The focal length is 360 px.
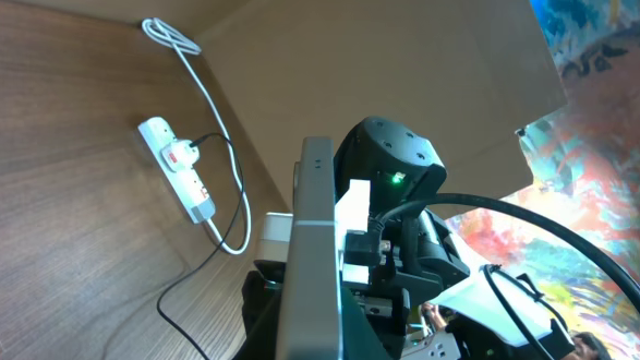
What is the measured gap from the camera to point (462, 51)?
2.891 ft

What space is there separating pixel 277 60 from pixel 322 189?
0.926 metres

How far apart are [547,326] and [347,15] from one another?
798 mm

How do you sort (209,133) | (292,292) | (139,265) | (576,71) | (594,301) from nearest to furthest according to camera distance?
(292,292)
(139,265)
(209,133)
(576,71)
(594,301)

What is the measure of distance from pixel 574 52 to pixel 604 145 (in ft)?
2.107

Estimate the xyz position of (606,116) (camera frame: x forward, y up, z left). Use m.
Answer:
(2.271, 0.412, -1.850)

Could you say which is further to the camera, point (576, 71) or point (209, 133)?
point (576, 71)

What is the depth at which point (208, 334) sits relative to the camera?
1.822ft

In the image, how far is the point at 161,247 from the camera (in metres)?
0.546

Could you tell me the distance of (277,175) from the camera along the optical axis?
41.43 inches

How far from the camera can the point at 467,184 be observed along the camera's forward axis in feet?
3.212

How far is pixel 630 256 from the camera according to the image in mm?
2426

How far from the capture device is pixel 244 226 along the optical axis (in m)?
0.790

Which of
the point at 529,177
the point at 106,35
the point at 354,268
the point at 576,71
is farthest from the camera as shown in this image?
the point at 576,71

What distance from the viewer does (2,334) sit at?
0.325 meters

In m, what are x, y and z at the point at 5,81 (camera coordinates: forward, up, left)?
(0.430, 0.123, 0.390)

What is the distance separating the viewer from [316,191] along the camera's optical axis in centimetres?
9.7

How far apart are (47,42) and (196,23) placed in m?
0.443

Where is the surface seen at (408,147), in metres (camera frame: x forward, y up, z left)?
(0.243, 0.022, -0.060)

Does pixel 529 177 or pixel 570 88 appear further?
pixel 570 88

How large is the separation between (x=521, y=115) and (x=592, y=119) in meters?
1.887

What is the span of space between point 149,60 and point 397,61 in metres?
0.586
